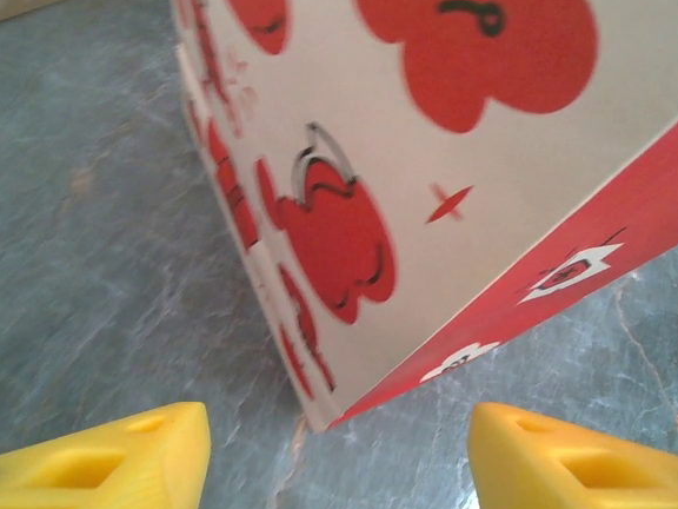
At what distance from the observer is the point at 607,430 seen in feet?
0.86

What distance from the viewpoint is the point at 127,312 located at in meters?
0.23

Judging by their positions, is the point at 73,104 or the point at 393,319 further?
the point at 73,104

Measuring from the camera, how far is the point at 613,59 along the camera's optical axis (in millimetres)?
50

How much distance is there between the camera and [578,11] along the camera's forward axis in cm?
5.1

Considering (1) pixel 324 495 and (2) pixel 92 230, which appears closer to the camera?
(1) pixel 324 495

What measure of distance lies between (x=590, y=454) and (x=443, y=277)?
0.04 meters

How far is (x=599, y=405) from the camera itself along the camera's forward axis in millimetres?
268

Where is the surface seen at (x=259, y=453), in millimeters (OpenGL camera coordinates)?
(-37, -91, -212)

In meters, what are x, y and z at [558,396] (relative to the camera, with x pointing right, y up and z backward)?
(0.125, -0.081, -0.264)

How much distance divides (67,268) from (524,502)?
0.758ft

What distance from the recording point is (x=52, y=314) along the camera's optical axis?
8.56 inches

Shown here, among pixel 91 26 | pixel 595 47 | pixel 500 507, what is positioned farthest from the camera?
pixel 91 26

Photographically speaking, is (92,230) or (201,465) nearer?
(201,465)

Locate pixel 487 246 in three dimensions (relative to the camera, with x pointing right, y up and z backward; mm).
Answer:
(25, 1, -77)

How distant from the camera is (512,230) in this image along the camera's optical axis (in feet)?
0.23

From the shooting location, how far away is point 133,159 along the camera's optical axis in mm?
268

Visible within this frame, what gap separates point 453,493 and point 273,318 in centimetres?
12.2

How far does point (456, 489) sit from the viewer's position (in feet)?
0.74

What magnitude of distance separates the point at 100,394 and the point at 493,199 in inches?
7.96

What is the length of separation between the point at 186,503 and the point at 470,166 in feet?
0.25

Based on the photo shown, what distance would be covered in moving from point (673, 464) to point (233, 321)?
7.85 inches

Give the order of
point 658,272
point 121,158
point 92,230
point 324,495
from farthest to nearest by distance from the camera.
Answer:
point 658,272, point 121,158, point 92,230, point 324,495
